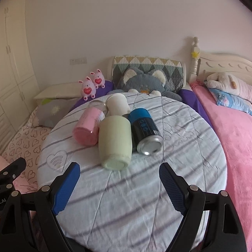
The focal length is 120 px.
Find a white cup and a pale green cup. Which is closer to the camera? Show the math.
White cup: at (117, 103), depth ~ 34.8 cm
Pale green cup: at (115, 140), depth ~ 23.5 cm
Depths: 23.5 < 34.8
Closer: pale green cup
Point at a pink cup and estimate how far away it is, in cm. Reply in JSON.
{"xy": [88, 128], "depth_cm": 27.3}
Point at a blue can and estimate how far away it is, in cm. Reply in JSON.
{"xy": [145, 134], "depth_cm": 25.1}
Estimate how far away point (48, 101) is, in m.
1.143
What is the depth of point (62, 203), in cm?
7.4
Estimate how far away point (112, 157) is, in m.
0.217
